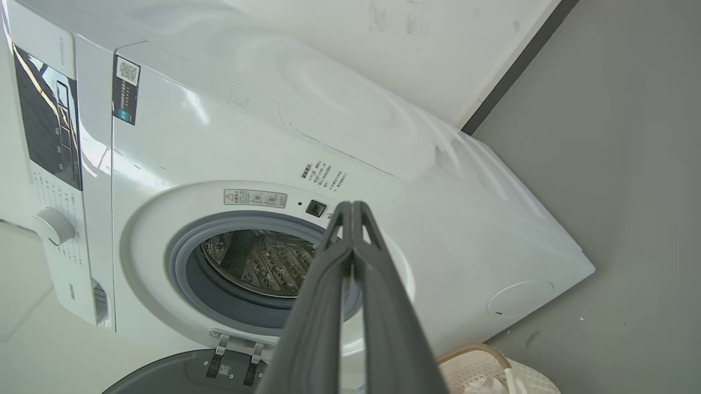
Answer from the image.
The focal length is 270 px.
[request] Checking: how far is the spot at pixel (625, 212) from the spot at pixel (148, 315)? In m, please. No need to be exact.
[reply] 0.88 metres
[request] So how far is the spot at pixel (183, 15) from the spot at pixel (437, 313)? In m, please. No need to be exact.
[reply] 0.64 metres
[request] Distance from camera: which is greater, the spot at pixel (259, 225) or the spot at pixel (605, 78)?
[reply] the spot at pixel (605, 78)
[request] From the viewpoint of this shot, is the spot at pixel (437, 313) under 1 metre away?
[reply] yes
[request] is the spot at pixel (183, 15) further away than 0.7 metres from cam
[reply] no
[request] distance camera the spot at pixel (148, 315)
In m, please. No need to be exact.
[reply] 0.50 metres
